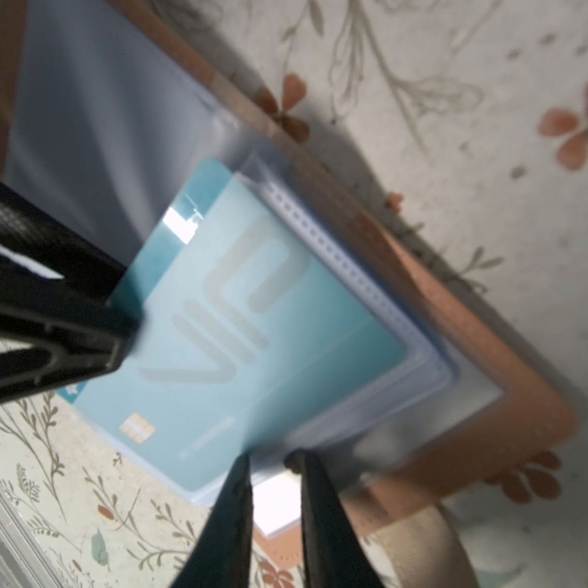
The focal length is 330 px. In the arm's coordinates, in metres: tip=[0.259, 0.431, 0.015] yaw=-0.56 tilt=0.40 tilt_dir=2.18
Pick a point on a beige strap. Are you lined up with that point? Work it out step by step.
Beige strap: pixel (421, 544)
Spot straight below the gripper: (283, 476)
Gap right in the image ≈ 0.038 m
Gap up in the image ≈ -0.010 m
Image right, in the arm's axes = (cos(yaw), sin(yaw)) = (cos(-0.56), sin(-0.56)) = (0.847, -0.531)
Image up, in the arm's axes = (-sin(yaw), cos(yaw)) = (0.531, 0.847)
Move = gap right · image right + gap up · image up = 0.038 · (0.847, -0.531) + (-0.010) · (0.531, 0.847) = (0.027, -0.029) m
Target = tip + move = (0.259, 0.431) + (0.027, -0.029) = (0.286, 0.402) m
Length of the move = √(0.027² + (-0.029)²) = 0.040 m
Lined up (within 0.02 m)? 0.040 ≥ 0.02, so no
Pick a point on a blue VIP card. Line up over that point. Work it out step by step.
Blue VIP card: pixel (261, 344)
Spot straight below the gripper: (283, 476)
Gap right in the image ≈ -0.004 m
Gap up in the image ≈ 0.041 m
Image right, in the arm's axes = (cos(yaw), sin(yaw)) = (cos(-0.56), sin(-0.56)) = (0.847, -0.531)
Image up, in the arm's axes = (-sin(yaw), cos(yaw)) = (0.531, 0.847)
Move = gap right · image right + gap up · image up = -0.004 · (0.847, -0.531) + 0.041 · (0.531, 0.847) = (0.018, 0.037) m
Target = tip + move = (0.259, 0.431) + (0.018, 0.037) = (0.277, 0.468) m
Length of the move = √(0.018² + 0.037²) = 0.041 m
Lined up before moving (within 0.02 m)? 0.041 ≥ 0.02, so no
